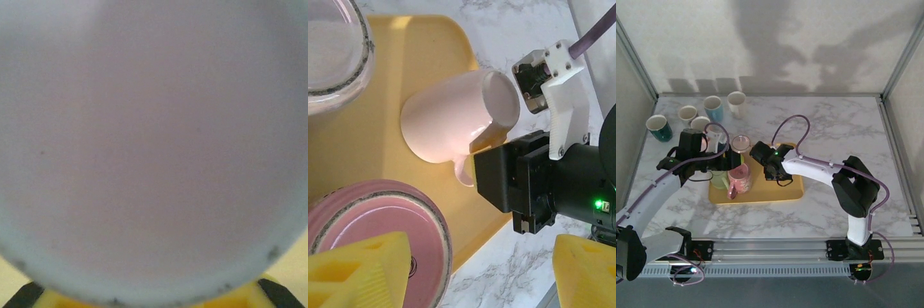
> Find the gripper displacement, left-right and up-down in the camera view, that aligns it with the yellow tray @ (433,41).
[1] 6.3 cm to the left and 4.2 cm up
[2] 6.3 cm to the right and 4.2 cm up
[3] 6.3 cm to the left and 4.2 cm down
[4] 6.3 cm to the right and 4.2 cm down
[1]
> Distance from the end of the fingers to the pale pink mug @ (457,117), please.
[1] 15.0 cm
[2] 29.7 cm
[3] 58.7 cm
[1]
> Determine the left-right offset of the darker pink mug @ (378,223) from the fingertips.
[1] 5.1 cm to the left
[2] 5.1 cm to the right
[1]
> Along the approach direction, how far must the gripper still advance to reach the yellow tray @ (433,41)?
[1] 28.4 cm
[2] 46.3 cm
[1]
